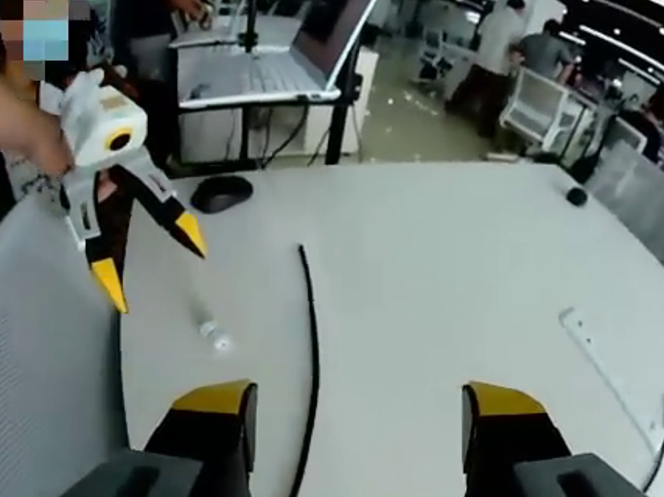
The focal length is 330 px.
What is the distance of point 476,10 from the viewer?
3461mm

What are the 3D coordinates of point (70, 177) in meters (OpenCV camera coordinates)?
(-0.236, -0.058, 0.222)

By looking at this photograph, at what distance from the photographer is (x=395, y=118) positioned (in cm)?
295.8

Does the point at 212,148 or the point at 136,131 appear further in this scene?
the point at 212,148

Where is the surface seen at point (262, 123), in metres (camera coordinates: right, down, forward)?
(-0.512, -0.894, 2.216)

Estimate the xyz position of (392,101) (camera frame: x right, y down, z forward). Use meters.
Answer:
(0.669, -1.636, 3.373)

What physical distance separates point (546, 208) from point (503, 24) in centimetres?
289.9

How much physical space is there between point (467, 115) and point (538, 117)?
4.184ft

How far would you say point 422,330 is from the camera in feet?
1.23

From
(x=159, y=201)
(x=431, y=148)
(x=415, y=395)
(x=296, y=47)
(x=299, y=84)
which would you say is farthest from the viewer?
(x=431, y=148)

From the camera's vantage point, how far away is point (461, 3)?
11.443 ft

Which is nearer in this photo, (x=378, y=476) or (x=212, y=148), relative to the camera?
(x=378, y=476)

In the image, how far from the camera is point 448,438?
0.27m

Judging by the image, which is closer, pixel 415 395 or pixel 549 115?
pixel 415 395

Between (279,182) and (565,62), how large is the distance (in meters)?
2.88

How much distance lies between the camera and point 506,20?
2311mm

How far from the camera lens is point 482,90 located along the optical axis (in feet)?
9.59

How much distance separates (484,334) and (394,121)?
2835 mm

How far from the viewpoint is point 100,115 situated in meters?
0.20

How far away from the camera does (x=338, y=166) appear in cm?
62.0

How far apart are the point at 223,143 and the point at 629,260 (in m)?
1.93

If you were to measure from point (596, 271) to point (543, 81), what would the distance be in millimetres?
2105

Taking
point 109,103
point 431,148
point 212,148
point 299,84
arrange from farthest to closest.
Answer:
point 431,148, point 212,148, point 299,84, point 109,103
